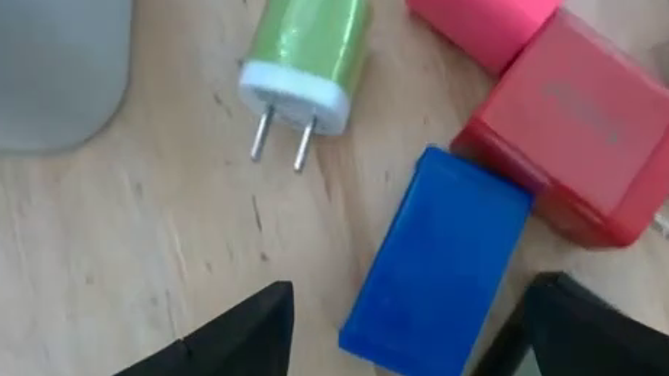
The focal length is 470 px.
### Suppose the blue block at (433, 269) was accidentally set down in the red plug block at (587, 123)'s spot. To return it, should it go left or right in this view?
left

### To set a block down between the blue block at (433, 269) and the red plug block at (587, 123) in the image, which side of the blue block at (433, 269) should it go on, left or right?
right

